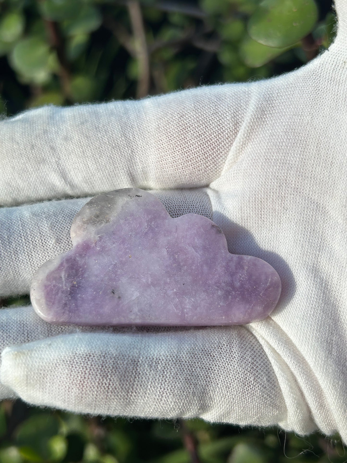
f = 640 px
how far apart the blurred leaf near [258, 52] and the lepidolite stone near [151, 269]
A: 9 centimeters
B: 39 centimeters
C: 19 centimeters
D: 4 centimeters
A
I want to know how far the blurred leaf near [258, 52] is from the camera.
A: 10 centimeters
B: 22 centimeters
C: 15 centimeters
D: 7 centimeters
B
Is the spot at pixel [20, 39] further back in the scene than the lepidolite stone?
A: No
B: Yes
B
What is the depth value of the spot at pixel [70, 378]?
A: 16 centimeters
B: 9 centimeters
A
